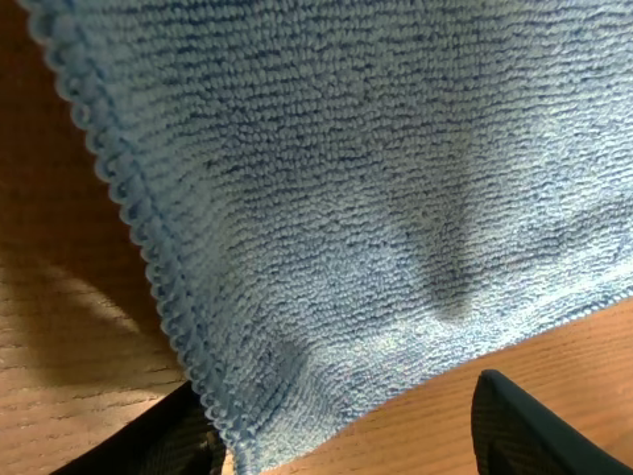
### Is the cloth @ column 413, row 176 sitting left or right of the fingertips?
right

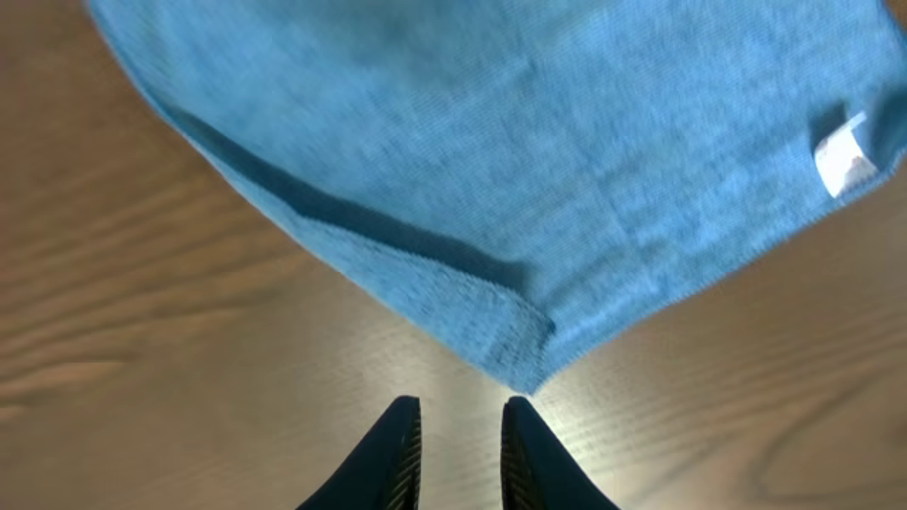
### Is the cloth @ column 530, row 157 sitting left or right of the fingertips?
right

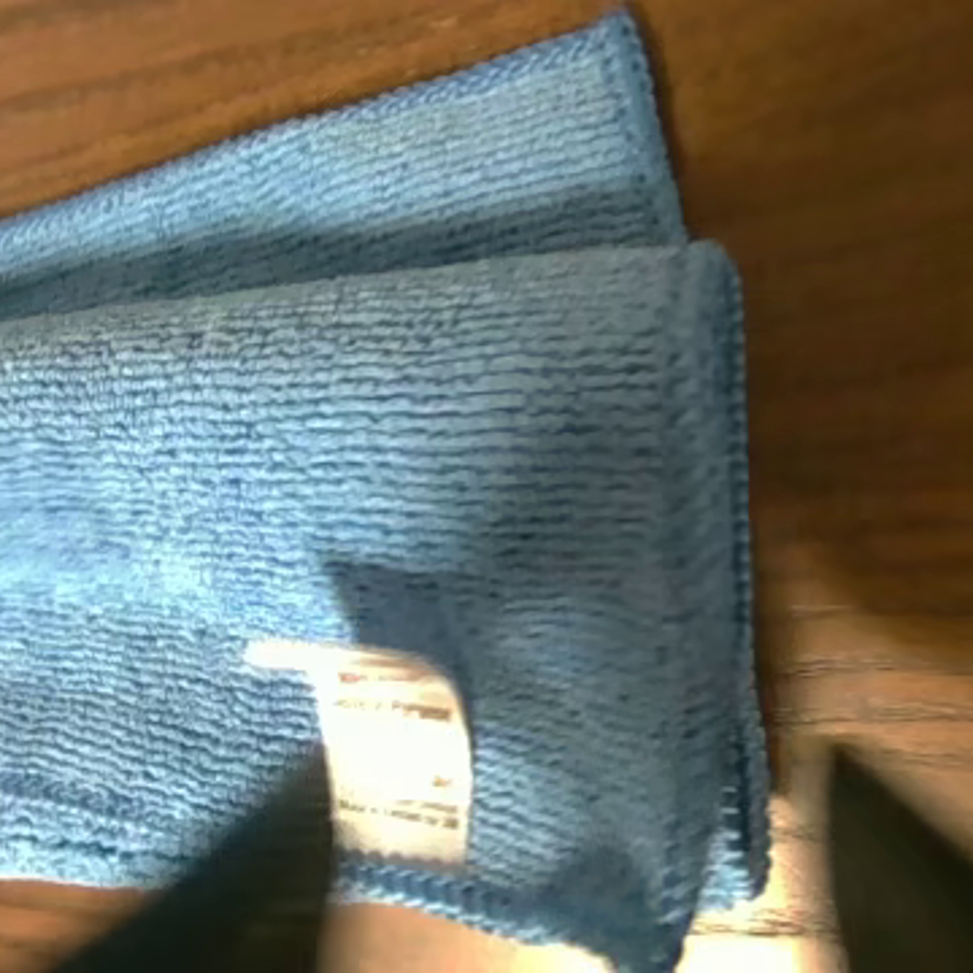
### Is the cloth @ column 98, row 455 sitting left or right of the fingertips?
left

